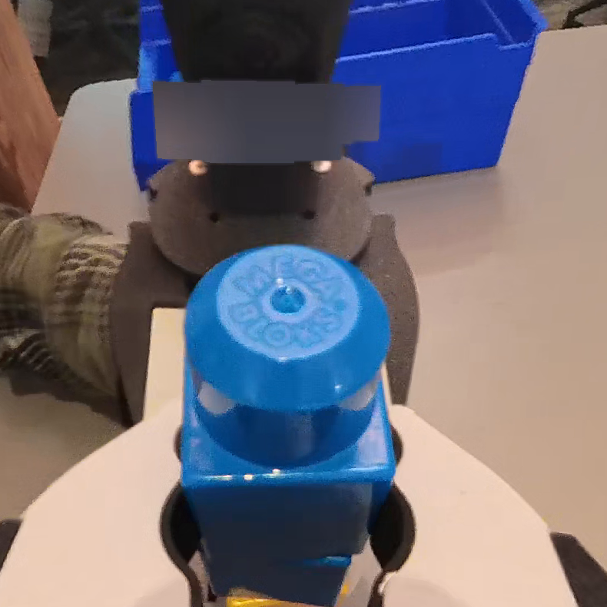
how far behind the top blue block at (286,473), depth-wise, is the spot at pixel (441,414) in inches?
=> 10.8
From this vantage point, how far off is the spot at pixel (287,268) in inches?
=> 3.4
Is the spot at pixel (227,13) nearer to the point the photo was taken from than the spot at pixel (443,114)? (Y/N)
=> Y
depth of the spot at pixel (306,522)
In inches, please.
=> 3.8
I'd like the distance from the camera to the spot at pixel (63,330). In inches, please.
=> 13.2
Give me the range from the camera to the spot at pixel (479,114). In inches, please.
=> 19.9
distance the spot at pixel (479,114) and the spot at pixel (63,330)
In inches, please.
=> 13.4
